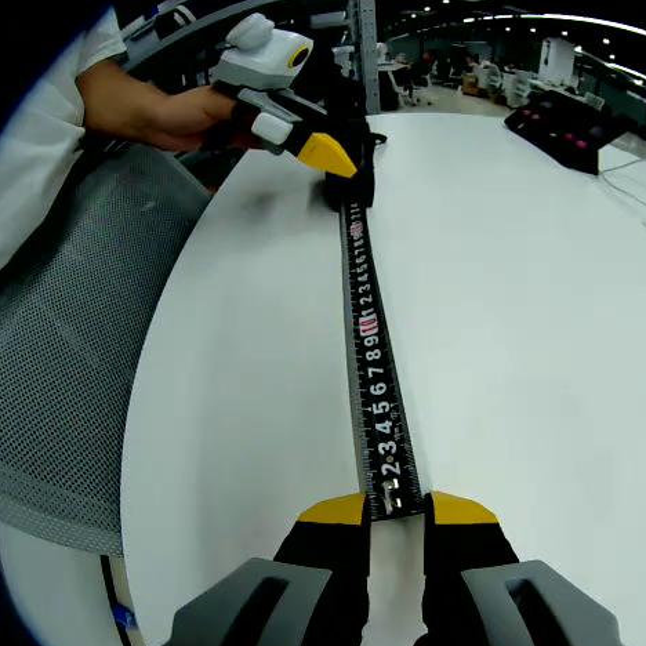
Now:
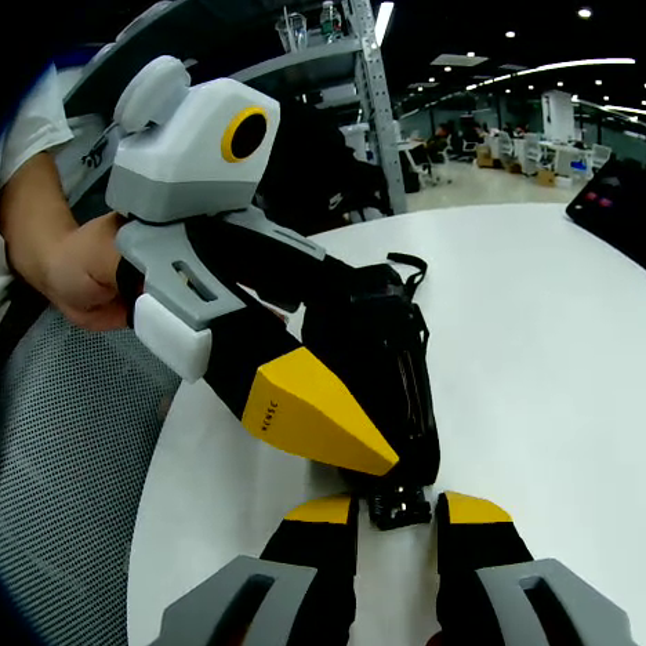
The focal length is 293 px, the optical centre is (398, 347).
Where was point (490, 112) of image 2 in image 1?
[485, 45]
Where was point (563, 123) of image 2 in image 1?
[561, 68]
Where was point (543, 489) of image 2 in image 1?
[432, 212]
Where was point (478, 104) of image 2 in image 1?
[473, 36]
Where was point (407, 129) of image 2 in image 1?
[393, 51]
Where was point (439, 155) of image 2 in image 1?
[423, 78]
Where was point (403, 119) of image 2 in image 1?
[391, 41]
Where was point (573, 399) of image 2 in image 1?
[459, 188]
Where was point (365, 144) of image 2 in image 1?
[348, 63]
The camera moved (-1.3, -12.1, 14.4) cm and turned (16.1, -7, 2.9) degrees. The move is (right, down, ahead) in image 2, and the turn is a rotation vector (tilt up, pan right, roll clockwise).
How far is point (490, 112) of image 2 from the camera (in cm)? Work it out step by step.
Same point in image 1: (485, 45)
Lens distortion: too large to triangulate
Depth by eye: about 409.2 cm
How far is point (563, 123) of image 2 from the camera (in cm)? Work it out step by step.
Same point in image 1: (561, 68)
Lens distortion: too large to triangulate
Depth by eye: about 329.0 cm
